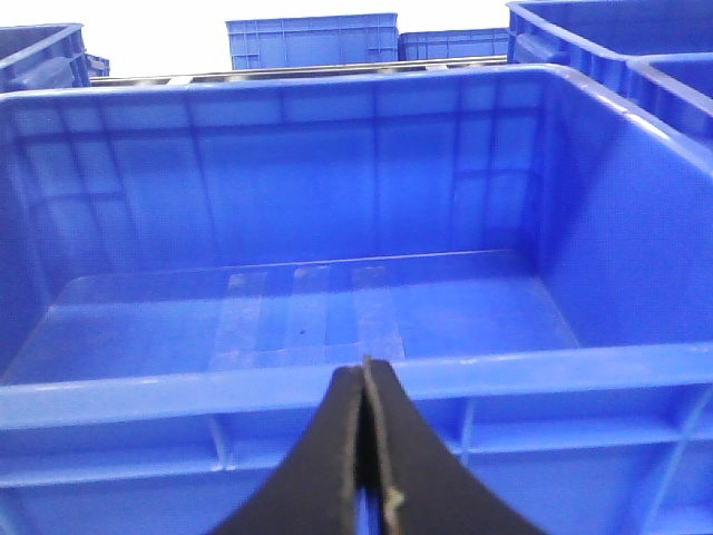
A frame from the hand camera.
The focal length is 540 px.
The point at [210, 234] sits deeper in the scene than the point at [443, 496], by 385mm.
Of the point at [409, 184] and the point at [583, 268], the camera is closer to the point at [583, 268].
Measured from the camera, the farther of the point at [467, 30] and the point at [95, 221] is the point at [467, 30].
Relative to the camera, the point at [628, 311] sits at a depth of 311mm.
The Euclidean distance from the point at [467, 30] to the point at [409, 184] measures 1171mm.
